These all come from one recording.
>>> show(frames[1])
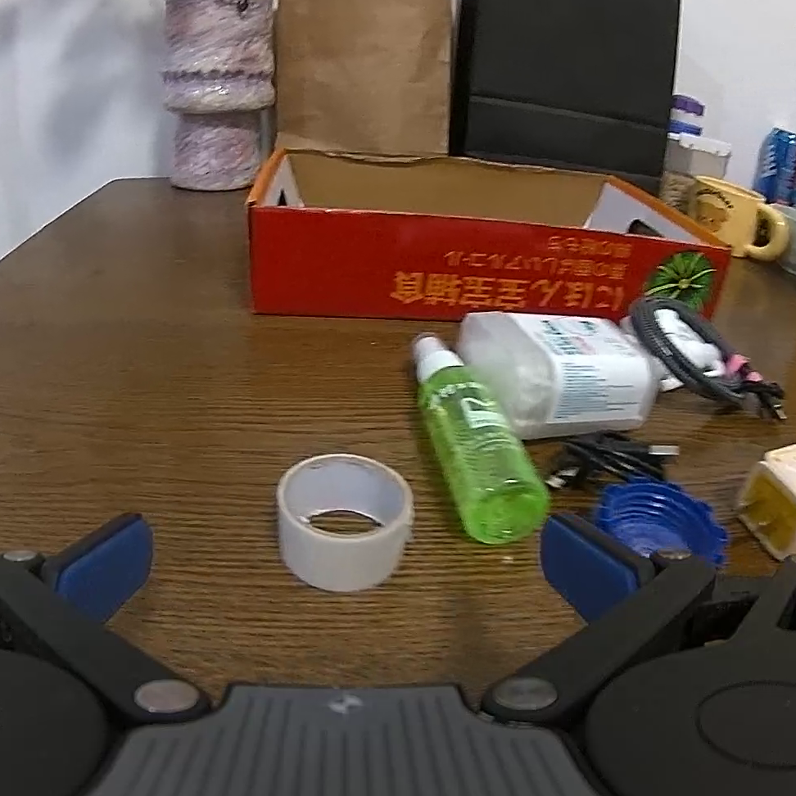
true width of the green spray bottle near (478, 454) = 3.2 centimetres
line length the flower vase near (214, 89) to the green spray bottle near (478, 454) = 53.6 centimetres
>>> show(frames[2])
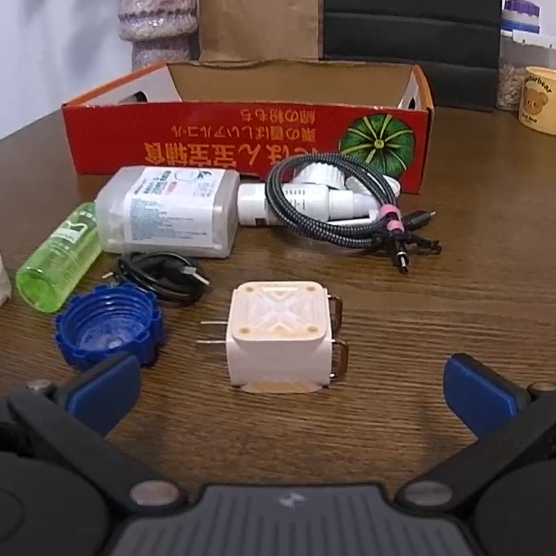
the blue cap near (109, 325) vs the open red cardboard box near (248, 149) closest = the blue cap
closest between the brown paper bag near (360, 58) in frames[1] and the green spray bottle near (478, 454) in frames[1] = the green spray bottle
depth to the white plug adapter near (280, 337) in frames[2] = 18.0 centimetres
